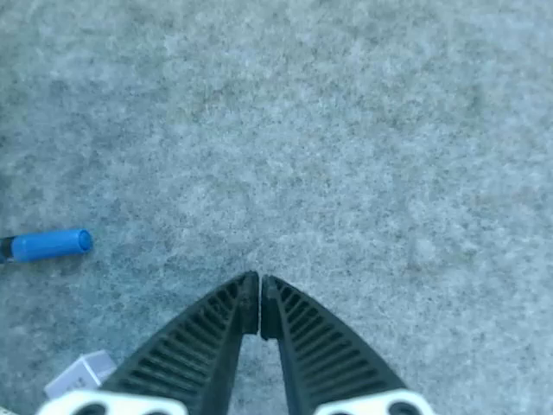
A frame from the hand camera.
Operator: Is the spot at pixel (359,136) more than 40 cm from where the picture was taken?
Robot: No.
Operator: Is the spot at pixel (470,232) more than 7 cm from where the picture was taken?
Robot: Yes.
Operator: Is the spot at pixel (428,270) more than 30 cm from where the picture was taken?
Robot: No.
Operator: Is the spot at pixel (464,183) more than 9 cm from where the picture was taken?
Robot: Yes.
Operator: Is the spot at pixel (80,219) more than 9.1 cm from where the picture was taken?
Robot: Yes.
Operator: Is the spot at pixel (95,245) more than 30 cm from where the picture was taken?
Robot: No.
